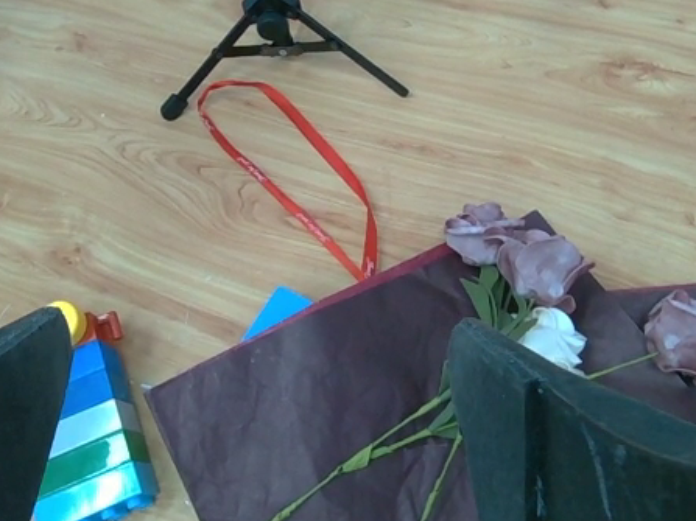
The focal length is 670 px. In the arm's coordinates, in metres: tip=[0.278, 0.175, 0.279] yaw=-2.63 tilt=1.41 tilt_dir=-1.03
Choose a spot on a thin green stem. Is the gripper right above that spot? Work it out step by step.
Thin green stem: at (433, 493)
Going straight down, the gripper lands at: (362, 507)
Error right in the image ≈ 0.039 m
Error up in the image ≈ 0.004 m
Image right, in the arm's axes = (cos(yaw), sin(yaw)) = (cos(-2.63), sin(-2.63)) = (-0.872, -0.490)
Image up, in the arm's axes = (-sin(yaw), cos(yaw)) = (0.490, -0.872)
Move = error right × image right + error up × image up = 0.039 × (-0.872, -0.490) + 0.004 × (0.490, -0.872) = (-0.032, -0.023) m
Target = tip + move = (0.278, 0.175) + (-0.032, -0.023) = (0.246, 0.152) m
Length of the move = √((-0.032)² + (-0.023)²) = 0.039 m
Lined up (within 0.02 m)? 0.039 ≥ 0.02, so no
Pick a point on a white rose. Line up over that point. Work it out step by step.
White rose: at (553, 338)
Going straight down, the gripper lands at: (362, 507)
Error right in the image ≈ 0.110 m
Error up in the image ≈ 0.077 m
Image right, in the arm's axes = (cos(yaw), sin(yaw)) = (cos(-2.63), sin(-2.63)) = (-0.872, -0.490)
Image up, in the arm's axes = (-sin(yaw), cos(yaw)) = (0.490, -0.872)
Move = error right × image right + error up × image up = 0.110 × (-0.872, -0.490) + 0.077 × (0.490, -0.872) = (-0.058, -0.121) m
Target = tip + move = (0.278, 0.175) + (-0.058, -0.121) = (0.220, 0.054) m
Length of the move = √((-0.058)² + (-0.121)²) = 0.134 m
Lined up before moving (within 0.02 m)? 0.134 ≥ 0.02, so no
